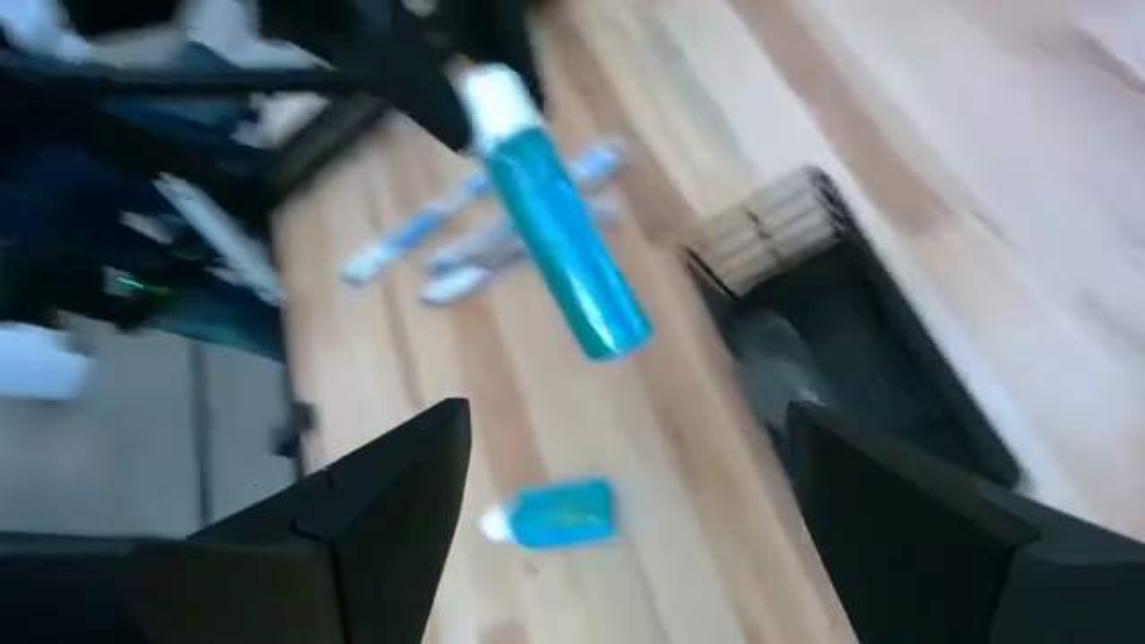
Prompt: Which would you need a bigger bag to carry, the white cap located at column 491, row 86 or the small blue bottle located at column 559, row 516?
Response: the small blue bottle

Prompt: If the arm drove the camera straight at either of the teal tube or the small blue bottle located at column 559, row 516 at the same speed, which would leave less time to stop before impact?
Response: the teal tube

